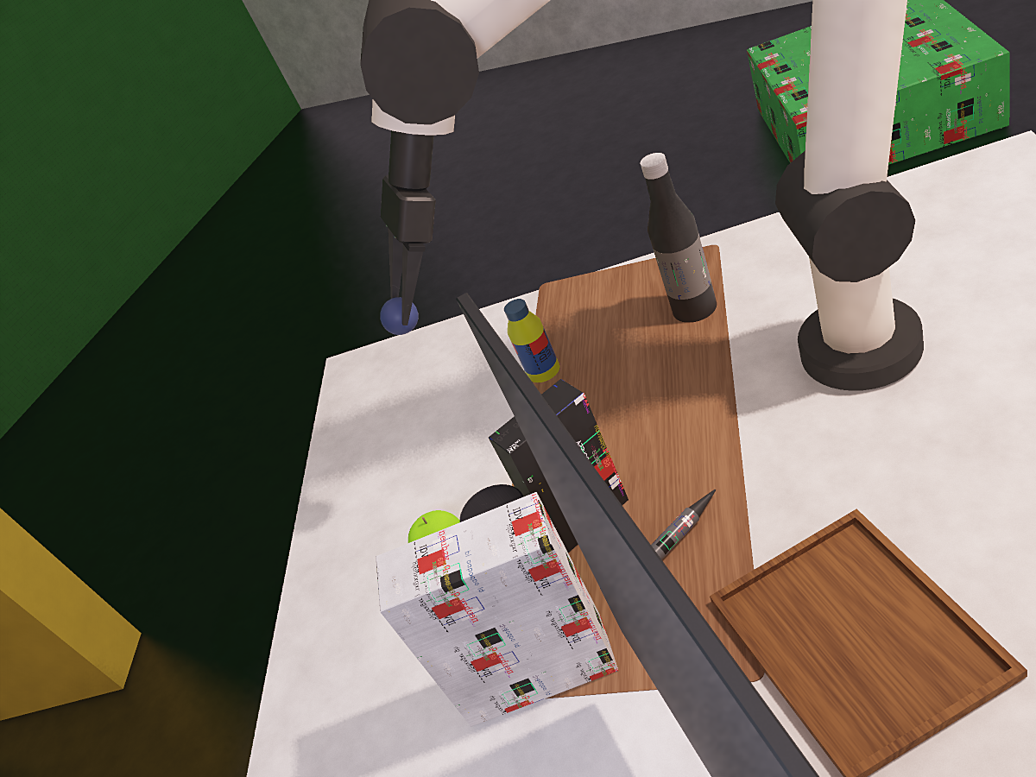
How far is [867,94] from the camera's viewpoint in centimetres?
80.1

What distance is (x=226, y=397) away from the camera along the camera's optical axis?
2.90 meters

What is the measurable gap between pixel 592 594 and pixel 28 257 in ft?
10.35

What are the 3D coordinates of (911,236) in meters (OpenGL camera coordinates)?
(0.388, 0.150, -0.882)

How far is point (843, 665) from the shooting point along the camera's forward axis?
0.78m

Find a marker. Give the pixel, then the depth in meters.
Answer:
(680, 527), 0.929 meters

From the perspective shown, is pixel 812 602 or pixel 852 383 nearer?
pixel 812 602

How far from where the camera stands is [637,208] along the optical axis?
2.86m

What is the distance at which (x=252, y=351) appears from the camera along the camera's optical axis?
305.3 cm

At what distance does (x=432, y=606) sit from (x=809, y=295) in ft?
2.19

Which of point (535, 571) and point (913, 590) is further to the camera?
point (913, 590)

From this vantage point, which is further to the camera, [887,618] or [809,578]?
[809,578]

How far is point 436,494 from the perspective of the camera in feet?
3.67

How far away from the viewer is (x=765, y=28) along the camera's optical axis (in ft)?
11.40

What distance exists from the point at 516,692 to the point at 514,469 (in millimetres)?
213

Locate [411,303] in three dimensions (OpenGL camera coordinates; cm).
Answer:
(-10.8, 8.6, -90.7)

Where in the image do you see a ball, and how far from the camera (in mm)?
(394,317), 922 mm

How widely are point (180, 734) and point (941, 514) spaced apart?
171.4 centimetres

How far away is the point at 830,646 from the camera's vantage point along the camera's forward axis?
79.5 cm
